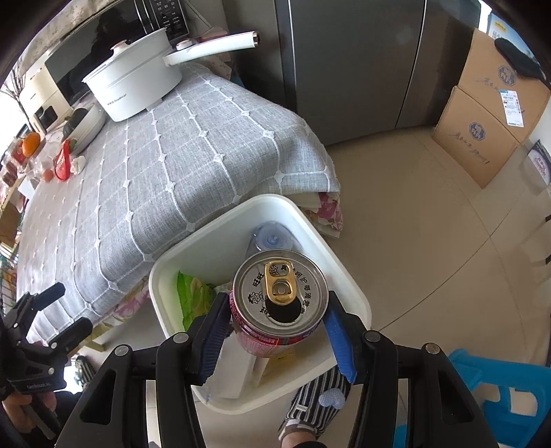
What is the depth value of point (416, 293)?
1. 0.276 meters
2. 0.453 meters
2
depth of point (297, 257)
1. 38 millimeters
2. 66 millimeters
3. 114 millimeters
3
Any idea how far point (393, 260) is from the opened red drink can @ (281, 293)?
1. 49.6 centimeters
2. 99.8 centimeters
1
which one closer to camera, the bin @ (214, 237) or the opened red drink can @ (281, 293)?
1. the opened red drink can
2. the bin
1
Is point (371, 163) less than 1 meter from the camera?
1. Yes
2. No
1
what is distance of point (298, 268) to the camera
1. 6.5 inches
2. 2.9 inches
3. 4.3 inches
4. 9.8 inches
3
